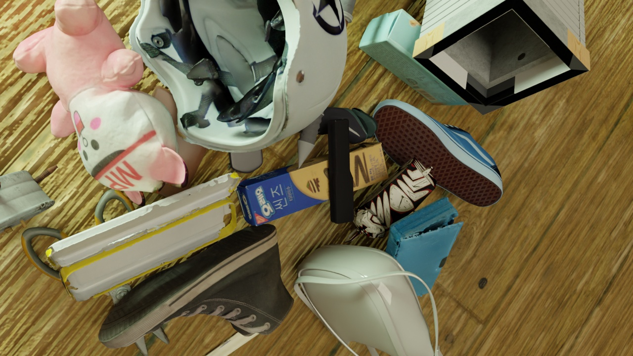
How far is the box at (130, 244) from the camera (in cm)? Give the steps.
Edge pixels: (47, 259), (240, 180)
Actual span ≈ 23.5 cm
Apparent span = sqrt((240 - 47)^2 + (259 - 180)^2) = 209 px
Focal length ≈ 450 px
Depth = focal length * actual span / apparent span = 450 * 23.5 / 209 = 50.6 cm
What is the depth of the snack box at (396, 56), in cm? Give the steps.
Edge pixels: (366, 26), (467, 103)
Actual span ≈ 18.4 cm
Apparent span = sqrt((467 - 366)^2 + (103 - 26)^2) = 127 px
Depth = focal length * actual span / apparent span = 450 * 18.4 / 127 = 65.2 cm
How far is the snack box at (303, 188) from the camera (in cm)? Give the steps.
Edge pixels: (239, 205), (385, 159)
Actual span ≈ 20.8 cm
Apparent span = sqrt((385 - 239)^2 + (205 - 159)^2) = 153 px
Depth = focal length * actual span / apparent span = 450 * 20.8 / 153 = 61.2 cm
